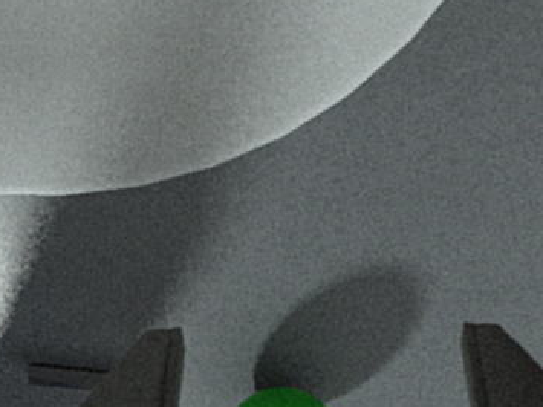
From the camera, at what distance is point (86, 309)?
0.299 m

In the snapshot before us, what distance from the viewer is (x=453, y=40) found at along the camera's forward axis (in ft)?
0.761

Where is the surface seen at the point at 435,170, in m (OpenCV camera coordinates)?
(0.045, -0.009, 0.260)

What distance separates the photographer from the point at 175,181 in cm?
26.3

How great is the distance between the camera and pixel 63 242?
11.00 inches

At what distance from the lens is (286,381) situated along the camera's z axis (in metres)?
0.322

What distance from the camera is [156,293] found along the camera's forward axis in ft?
0.963

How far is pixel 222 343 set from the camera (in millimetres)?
309

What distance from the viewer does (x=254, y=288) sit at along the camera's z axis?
29.2cm

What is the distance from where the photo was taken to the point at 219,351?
312mm
